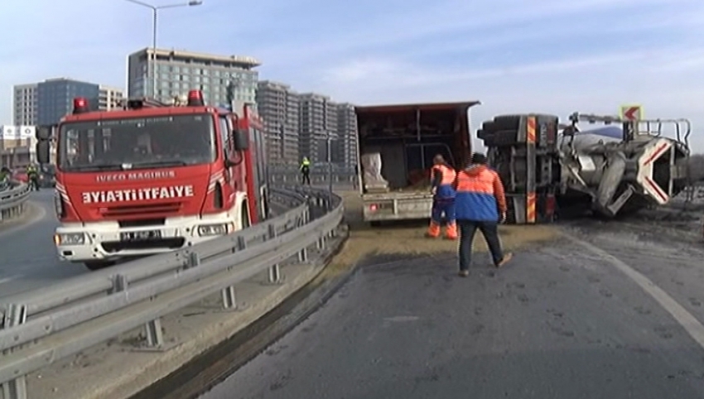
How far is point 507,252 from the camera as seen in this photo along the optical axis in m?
12.8

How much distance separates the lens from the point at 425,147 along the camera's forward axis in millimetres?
18938

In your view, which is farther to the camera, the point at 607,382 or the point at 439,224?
the point at 439,224

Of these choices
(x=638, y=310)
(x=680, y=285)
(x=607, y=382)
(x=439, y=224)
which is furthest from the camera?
(x=439, y=224)

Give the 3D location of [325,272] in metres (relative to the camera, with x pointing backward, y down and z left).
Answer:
(-11.23, 1.06, 0.39)

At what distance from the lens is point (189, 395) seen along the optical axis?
5.38m

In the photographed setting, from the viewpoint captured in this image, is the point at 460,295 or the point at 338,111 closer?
the point at 460,295

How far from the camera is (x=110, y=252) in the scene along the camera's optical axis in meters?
10.6

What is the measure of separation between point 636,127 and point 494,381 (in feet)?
49.0

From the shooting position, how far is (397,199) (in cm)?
1666

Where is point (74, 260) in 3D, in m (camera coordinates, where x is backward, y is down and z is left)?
(-10.55, 0.83, 3.76)

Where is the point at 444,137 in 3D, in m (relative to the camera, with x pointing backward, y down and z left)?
(-18.78, -1.51, -2.23)

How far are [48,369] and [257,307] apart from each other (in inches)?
109

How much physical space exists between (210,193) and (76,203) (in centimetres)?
183

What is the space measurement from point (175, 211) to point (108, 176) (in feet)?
3.34

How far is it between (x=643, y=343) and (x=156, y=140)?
705 cm

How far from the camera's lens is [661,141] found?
17.3 meters

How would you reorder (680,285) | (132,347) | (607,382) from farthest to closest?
(680,285)
(132,347)
(607,382)

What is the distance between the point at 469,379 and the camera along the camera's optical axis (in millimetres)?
5426

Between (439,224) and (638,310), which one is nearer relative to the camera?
(638,310)

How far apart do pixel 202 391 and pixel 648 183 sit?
13.9m

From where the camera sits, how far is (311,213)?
20.0 meters

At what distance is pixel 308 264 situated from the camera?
11.1m
